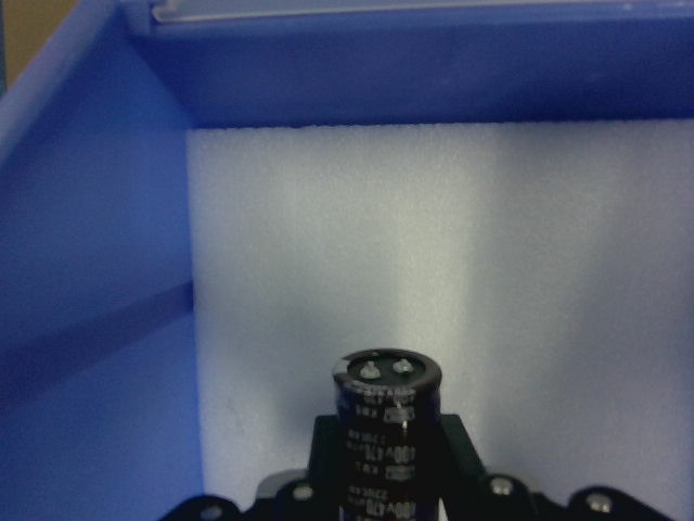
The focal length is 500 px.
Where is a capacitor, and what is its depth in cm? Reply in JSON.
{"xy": [388, 401], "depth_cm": 13.2}
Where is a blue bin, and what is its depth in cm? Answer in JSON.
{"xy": [100, 439], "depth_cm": 14.3}
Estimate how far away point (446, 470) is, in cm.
13.8
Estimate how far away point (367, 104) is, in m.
0.175
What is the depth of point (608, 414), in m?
0.191
